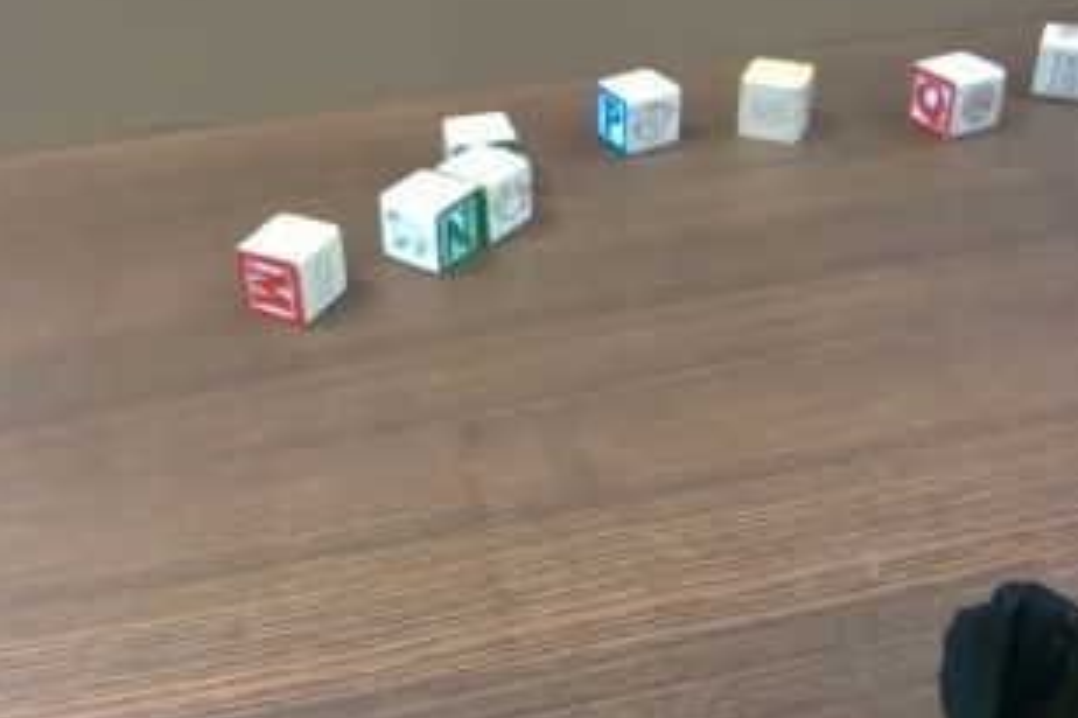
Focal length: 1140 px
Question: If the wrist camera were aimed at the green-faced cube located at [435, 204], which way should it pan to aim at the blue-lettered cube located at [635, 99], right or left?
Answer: right

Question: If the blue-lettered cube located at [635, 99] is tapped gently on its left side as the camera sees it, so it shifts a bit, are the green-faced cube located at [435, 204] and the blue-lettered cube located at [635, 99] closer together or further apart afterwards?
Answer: further apart

